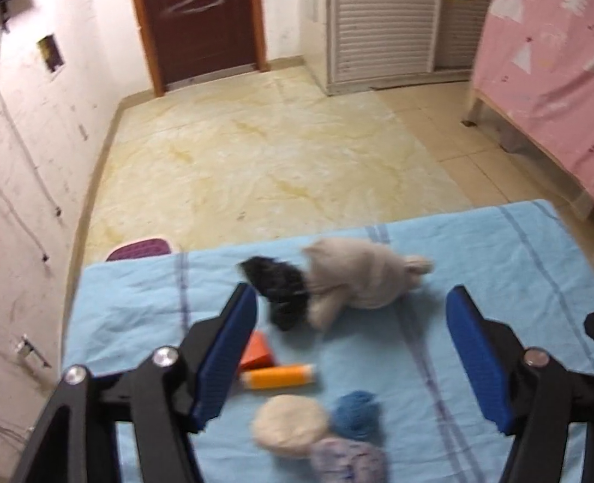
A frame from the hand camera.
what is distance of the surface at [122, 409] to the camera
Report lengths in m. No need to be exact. About 0.07 meters.
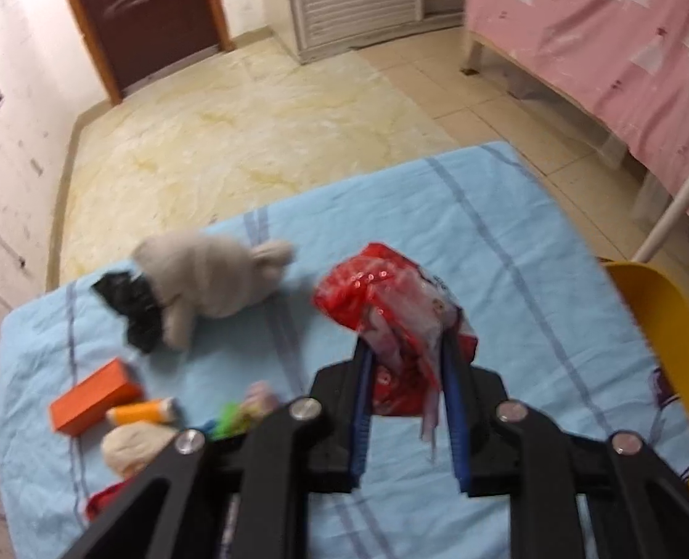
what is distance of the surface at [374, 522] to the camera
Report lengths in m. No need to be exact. About 0.19 meters.
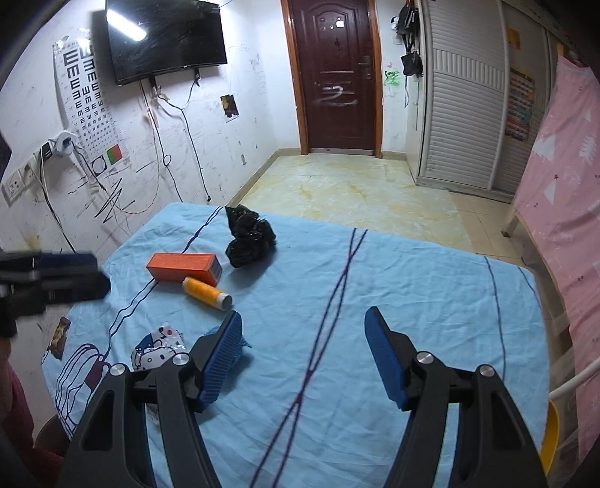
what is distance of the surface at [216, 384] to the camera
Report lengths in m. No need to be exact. About 0.08 meters.
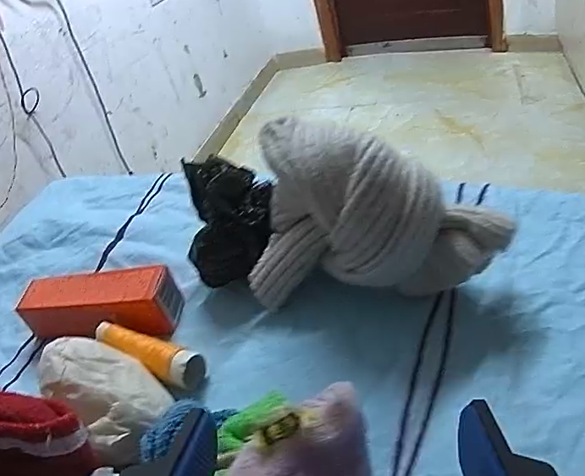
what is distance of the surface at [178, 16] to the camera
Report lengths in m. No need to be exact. About 1.79 meters.
